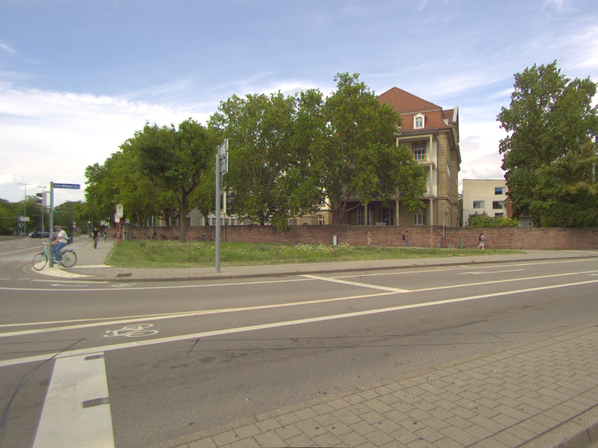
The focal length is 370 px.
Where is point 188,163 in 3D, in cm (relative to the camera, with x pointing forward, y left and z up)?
(3163, 940, 491)

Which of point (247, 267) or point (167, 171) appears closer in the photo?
point (247, 267)

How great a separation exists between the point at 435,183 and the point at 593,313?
4669 centimetres

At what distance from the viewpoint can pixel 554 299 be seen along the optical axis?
8.13 m

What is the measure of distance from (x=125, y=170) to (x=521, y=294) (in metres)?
59.5

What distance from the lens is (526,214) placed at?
231 ft

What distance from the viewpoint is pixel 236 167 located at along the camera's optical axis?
44.4m

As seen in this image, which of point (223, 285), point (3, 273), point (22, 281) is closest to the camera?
point (223, 285)

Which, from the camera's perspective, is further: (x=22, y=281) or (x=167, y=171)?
(x=167, y=171)

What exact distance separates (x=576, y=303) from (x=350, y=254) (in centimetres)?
1439

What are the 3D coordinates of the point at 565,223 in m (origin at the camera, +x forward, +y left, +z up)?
(38.80, -28.75, 0.02)

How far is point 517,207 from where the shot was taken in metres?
67.7

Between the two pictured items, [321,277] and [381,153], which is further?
[381,153]

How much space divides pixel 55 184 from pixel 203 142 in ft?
58.5

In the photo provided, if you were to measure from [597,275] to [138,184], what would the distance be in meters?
51.9

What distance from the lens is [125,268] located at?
48.9 ft

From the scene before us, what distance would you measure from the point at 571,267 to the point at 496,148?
41737mm

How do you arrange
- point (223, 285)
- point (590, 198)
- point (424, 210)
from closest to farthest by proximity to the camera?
point (223, 285) < point (590, 198) < point (424, 210)

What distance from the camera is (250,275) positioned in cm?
1376

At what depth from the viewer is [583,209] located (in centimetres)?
3754

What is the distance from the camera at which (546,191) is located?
44.5m

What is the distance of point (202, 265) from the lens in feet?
52.7

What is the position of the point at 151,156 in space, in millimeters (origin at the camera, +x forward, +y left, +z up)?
(29486, 11649, 5122)
